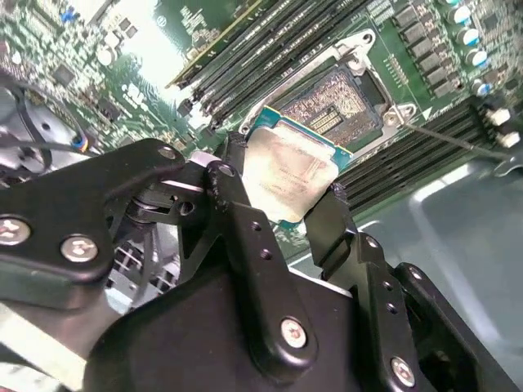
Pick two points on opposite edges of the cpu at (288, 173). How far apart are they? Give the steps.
Real span ~ 4.1 cm
Endpoints: (245, 149), (323, 193)
Span in pixels = sqrt((323 - 245)**2 + (193 - 149)**2) = 90 px
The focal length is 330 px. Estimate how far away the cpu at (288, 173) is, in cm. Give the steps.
Distance = focal length * real span / span in pixels = 330 * 4.1 / 90 = 15.0 cm
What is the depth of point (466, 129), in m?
0.216
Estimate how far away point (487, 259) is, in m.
0.183
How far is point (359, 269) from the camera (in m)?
0.102
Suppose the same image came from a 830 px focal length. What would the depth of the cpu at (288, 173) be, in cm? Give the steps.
Distance = focal length * real span / span in pixels = 830 * 4.1 / 90 = 37.8 cm
